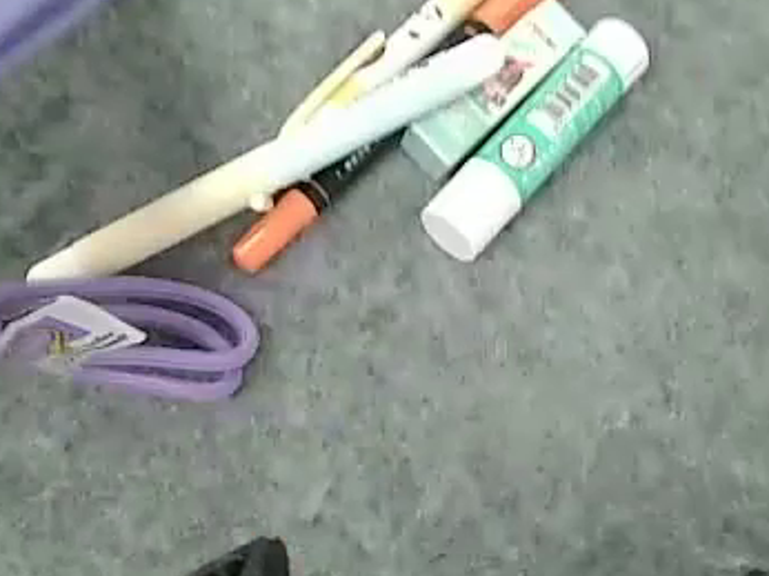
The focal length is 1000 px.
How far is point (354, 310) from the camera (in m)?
0.286
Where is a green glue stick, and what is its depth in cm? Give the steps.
Position in the image: (603, 67)
Endpoints: (438, 245), (637, 32)
Span in the image = √((637 − 438)² + (245 − 32)²) = 291 px
Real span ≈ 8.5 cm
Distance from the camera = focal length × real span ÷ span in the image = 1000 × 8.5 ÷ 291 = 29.2 cm
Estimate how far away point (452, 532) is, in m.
0.282
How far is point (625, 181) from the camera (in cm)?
30.6
